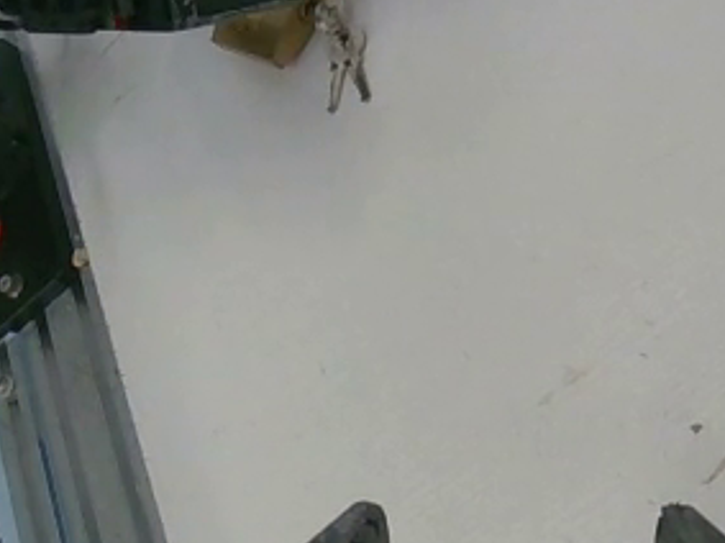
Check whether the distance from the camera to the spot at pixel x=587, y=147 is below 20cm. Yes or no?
no
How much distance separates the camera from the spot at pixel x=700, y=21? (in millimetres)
384mm or so.
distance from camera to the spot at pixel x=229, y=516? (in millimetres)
Looks like 440mm.
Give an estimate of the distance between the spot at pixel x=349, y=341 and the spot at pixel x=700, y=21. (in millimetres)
Straight line: 192mm.
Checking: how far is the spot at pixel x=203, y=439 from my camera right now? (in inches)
18.3in or so.
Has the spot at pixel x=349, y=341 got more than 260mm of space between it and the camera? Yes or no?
yes
